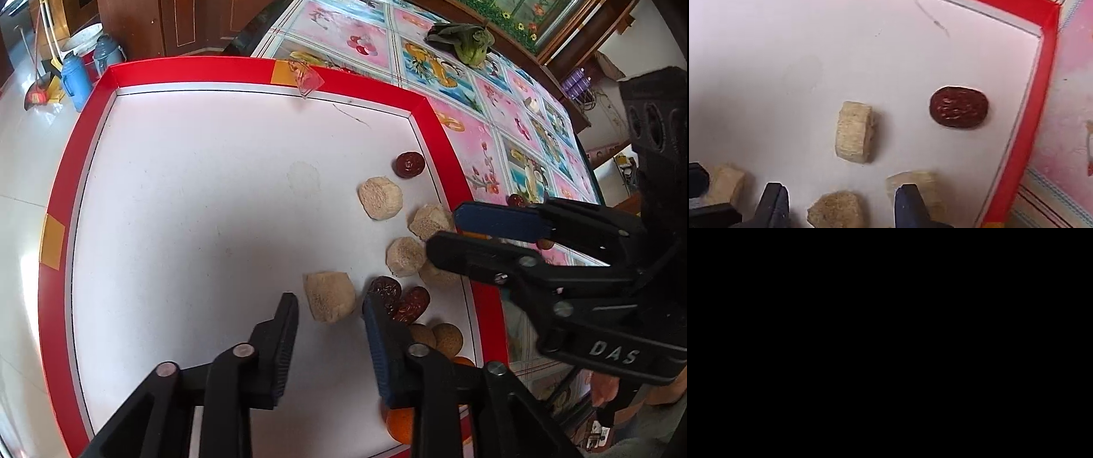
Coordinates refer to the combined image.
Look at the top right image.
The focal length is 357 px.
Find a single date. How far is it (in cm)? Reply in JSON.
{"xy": [960, 107], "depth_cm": 15.5}
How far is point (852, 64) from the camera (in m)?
0.19
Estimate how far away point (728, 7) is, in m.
0.23
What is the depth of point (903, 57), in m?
0.18
